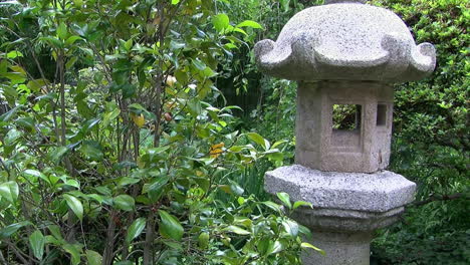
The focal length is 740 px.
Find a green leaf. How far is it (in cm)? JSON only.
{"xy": [170, 226], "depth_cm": 174.2}
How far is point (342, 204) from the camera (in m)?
2.422
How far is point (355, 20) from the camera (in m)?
2.384
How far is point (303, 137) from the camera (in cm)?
258.5
